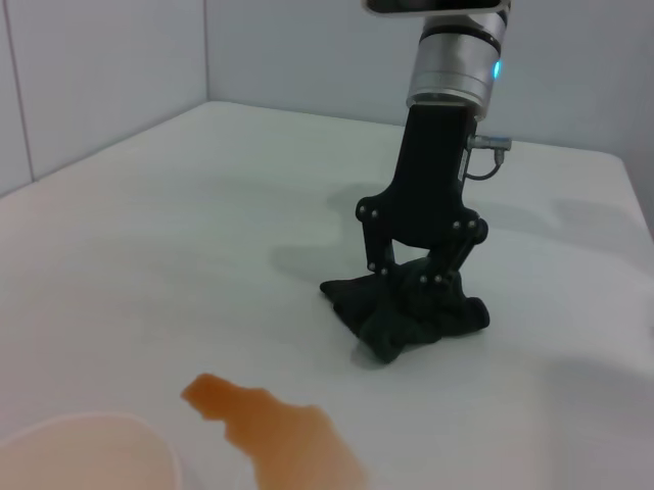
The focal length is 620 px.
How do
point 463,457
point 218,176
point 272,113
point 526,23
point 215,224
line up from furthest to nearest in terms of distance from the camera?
point 272,113
point 526,23
point 218,176
point 215,224
point 463,457

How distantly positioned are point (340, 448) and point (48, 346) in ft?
0.650

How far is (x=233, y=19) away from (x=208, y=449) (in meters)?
0.723

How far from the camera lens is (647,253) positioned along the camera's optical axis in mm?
577

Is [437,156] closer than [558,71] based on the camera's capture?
Yes

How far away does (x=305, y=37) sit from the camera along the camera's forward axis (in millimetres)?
885

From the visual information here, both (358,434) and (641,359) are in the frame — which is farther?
(641,359)

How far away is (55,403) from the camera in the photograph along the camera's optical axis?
35.2cm

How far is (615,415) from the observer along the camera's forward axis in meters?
0.374

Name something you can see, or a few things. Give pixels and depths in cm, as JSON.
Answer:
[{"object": "rag", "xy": [409, 321], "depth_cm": 40.7}]

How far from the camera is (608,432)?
1.184ft

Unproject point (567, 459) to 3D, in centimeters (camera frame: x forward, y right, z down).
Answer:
(34.0, 13.3, 11.5)

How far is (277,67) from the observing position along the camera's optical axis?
36.04 inches

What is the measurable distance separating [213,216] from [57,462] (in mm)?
380

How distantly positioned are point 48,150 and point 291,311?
0.355 m

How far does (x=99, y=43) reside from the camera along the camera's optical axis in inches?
27.31

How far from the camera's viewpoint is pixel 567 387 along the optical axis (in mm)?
395

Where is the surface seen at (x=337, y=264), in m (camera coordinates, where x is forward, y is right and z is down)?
(0.518, 0.015, 0.014)
